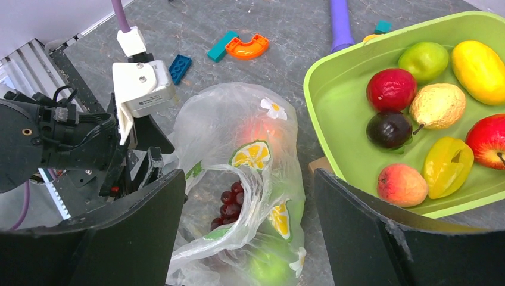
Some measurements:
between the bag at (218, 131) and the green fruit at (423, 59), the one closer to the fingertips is the bag.
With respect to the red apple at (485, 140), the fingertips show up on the left side of the frame.
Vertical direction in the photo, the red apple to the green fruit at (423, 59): up.
